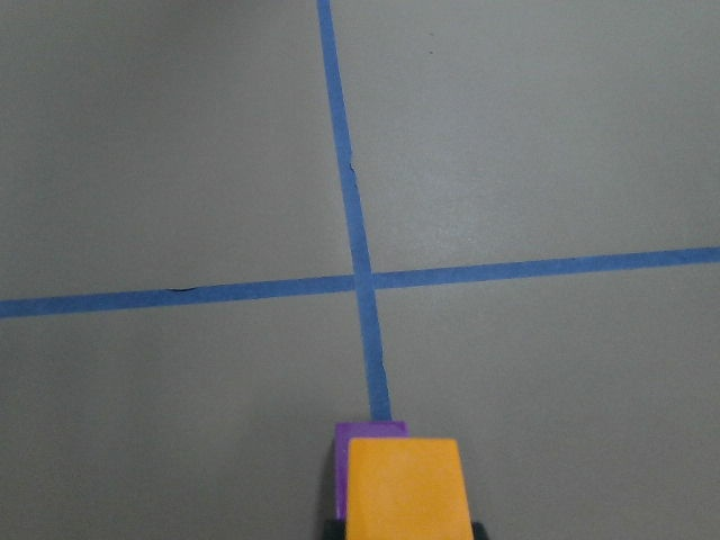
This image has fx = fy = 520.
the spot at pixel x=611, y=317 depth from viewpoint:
27.7 cm.
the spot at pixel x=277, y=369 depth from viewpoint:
25.6 cm.
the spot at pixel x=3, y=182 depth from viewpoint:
30.6 cm.
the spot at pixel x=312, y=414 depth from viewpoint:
24.5 cm.
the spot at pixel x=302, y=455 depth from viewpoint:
23.6 cm.
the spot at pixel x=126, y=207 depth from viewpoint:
30.0 cm.
